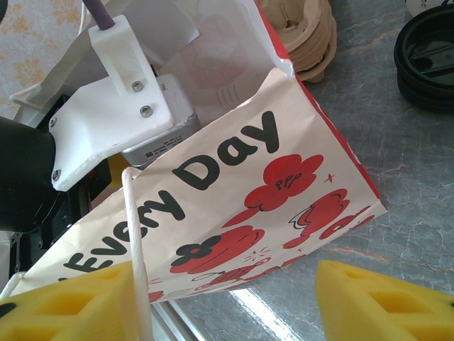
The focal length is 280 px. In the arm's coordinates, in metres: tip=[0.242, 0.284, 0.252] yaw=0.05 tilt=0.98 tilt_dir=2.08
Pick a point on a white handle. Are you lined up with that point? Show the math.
White handle: pixel (135, 235)
Going straight down, the gripper lands at: (359, 278)
Offset right in the picture ≈ -0.015 m
Offset up in the picture ≈ 0.010 m
Picture right, in the arm's axes = (cos(yaw), sin(yaw)) = (cos(0.05), sin(0.05)) = (0.999, 0.050)
Picture up, in the arm's axes = (-sin(yaw), cos(yaw)) = (-0.050, 0.999)
Move = offset right × picture right + offset up × picture up = -0.015 × (0.999, 0.050) + 0.010 × (-0.050, 0.999) = (-0.015, 0.009) m
Goal = tip + move = (0.242, 0.284) + (-0.015, 0.009) = (0.227, 0.293) m
Distance to move = √((-0.015)² + 0.009²) = 0.017 m
Lined up (within 0.02 m)? 0.017 < 0.02, so yes
